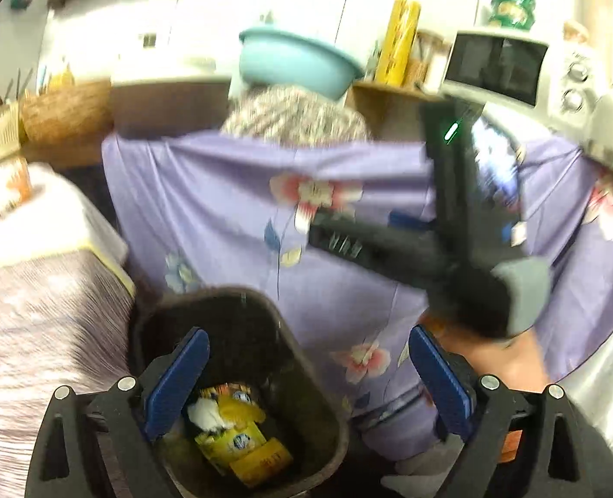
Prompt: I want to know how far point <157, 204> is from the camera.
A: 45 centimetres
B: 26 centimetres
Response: A: 45 centimetres

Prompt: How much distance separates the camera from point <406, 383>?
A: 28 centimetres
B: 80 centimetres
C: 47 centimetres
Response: C: 47 centimetres

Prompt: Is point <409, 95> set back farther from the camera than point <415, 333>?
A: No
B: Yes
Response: B: Yes

